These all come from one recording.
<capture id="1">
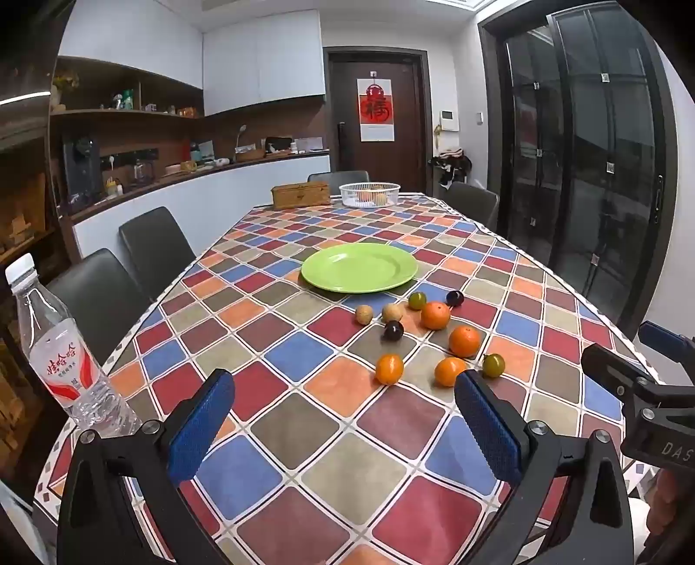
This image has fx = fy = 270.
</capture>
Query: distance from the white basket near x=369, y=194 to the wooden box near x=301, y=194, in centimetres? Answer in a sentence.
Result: A straight line from the white basket near x=369, y=194 to the wooden box near x=301, y=194 would be 30.7 centimeters long.
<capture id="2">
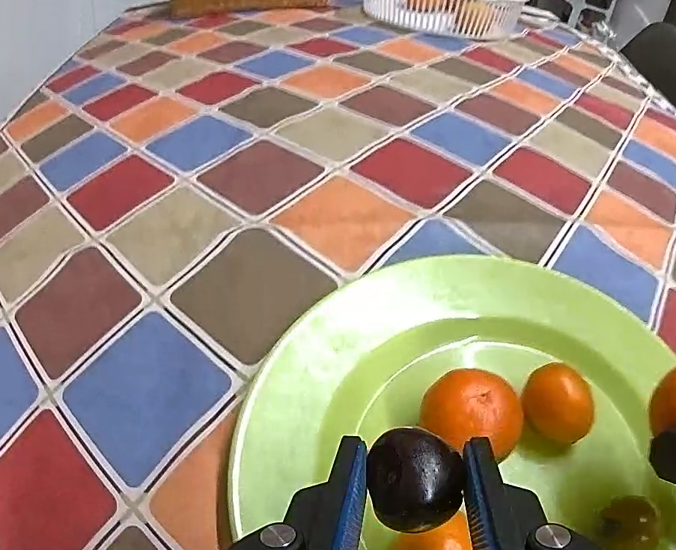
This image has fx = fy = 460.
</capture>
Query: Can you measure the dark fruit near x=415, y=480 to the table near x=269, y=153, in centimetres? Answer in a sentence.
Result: The table near x=269, y=153 lies at a distance from the dark fruit near x=415, y=480 of about 27.5 centimeters.
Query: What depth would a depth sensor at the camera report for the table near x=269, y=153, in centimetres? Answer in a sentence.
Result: The camera is separated from the table near x=269, y=153 by 33.0 centimeters.
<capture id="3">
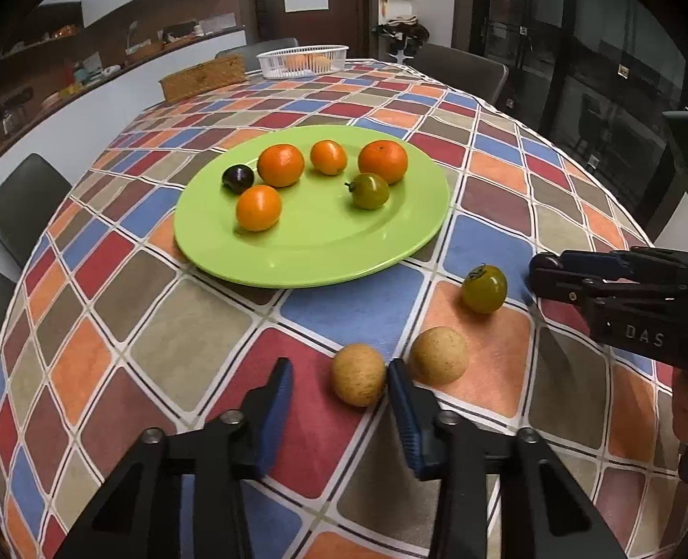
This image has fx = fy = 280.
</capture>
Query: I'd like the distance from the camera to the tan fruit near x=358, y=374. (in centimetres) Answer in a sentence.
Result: The tan fruit near x=358, y=374 has a depth from the camera of 11.1 centimeters.
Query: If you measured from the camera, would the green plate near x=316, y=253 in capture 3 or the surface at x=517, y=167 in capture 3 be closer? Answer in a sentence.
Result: The green plate near x=316, y=253 in capture 3 and the surface at x=517, y=167 in capture 3 differ in depth, and the closer of them is the green plate near x=316, y=253 in capture 3.
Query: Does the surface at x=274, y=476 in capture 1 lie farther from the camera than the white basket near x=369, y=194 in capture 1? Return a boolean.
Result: false
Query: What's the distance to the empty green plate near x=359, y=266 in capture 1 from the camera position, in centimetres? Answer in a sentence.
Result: The empty green plate near x=359, y=266 in capture 1 is at a depth of 53.4 centimeters.
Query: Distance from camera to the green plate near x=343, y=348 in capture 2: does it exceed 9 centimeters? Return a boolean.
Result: true
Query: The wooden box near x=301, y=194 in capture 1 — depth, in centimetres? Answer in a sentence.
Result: The camera is separated from the wooden box near x=301, y=194 in capture 1 by 109.8 centimeters.
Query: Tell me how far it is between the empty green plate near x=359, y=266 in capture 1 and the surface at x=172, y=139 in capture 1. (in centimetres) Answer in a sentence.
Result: The estimated distance from the surface at x=172, y=139 in capture 1 to the empty green plate near x=359, y=266 in capture 1 is 224.5 centimeters.
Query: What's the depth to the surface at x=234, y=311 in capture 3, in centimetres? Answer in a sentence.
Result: The surface at x=234, y=311 in capture 3 lies at roughly 15.6 centimeters from the camera.
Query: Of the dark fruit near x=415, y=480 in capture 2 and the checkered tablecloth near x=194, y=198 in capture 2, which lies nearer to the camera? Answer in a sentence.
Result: Of the dark fruit near x=415, y=480 in capture 2 and the checkered tablecloth near x=194, y=198 in capture 2, the camera is closer to the dark fruit.
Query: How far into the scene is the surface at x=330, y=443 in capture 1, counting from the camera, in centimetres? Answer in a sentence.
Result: The camera is separated from the surface at x=330, y=443 in capture 1 by 21.9 centimeters.
